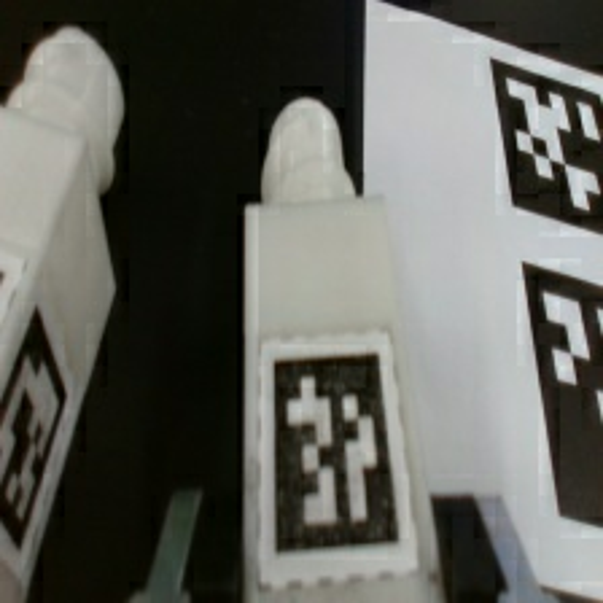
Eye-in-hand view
**Where in the image do you see a white tagged plastic leg, and how far from the camera (in cm)?**
49,297, 8 cm

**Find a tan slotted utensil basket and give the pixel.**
not in the image

